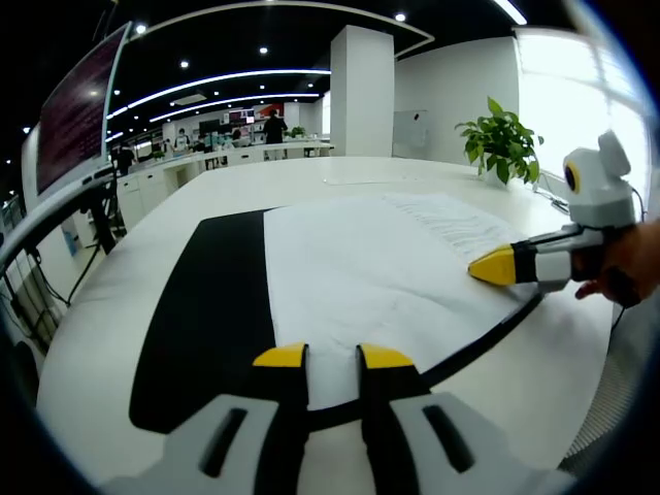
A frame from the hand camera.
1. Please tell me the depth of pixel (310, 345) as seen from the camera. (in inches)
4.8 inches
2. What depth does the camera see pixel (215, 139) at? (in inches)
172.0 inches
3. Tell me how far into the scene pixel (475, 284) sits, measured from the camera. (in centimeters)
15.9 centimeters
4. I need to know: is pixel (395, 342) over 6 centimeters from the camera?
Yes
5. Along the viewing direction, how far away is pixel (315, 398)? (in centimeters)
9.3 centimeters
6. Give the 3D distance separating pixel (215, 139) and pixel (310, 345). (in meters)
5.842 meters
